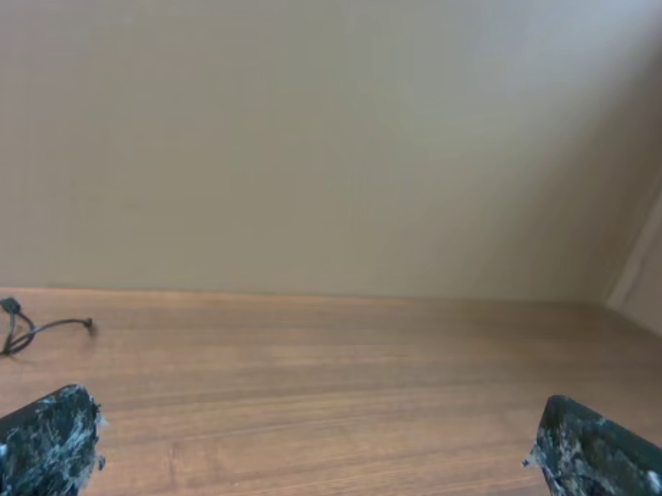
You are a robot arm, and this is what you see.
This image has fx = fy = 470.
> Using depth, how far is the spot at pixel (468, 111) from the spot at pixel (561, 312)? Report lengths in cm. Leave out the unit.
47.3
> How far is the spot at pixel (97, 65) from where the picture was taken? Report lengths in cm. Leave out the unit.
51.2
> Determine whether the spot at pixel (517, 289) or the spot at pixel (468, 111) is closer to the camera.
spot at pixel (468, 111)
